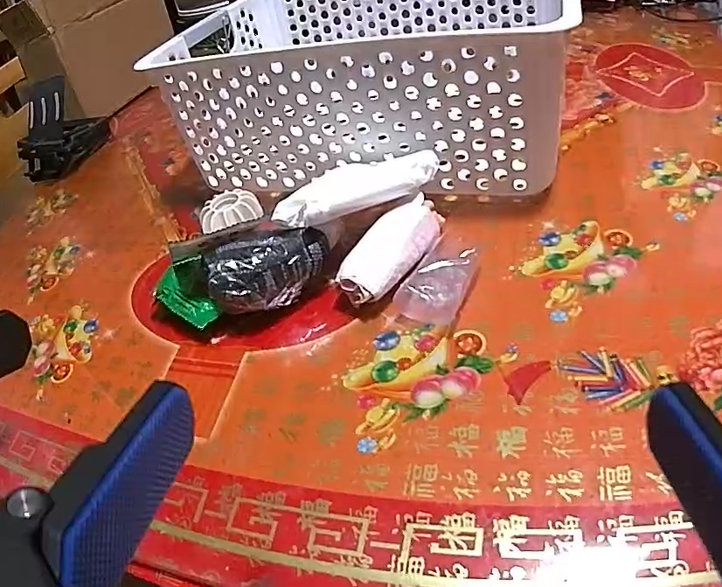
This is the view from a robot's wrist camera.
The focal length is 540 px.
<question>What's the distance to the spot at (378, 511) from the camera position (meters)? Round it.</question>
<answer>Maybe 0.21 meters.</answer>
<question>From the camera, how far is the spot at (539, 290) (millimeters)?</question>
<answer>The depth is 283 millimeters.</answer>
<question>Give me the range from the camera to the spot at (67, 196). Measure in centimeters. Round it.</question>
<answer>49 centimeters from the camera.</answer>
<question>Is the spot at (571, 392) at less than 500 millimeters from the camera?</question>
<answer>yes</answer>
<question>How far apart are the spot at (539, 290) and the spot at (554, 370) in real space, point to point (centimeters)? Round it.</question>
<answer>My estimate is 6 centimeters.</answer>
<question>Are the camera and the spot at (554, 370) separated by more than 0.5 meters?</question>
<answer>no</answer>
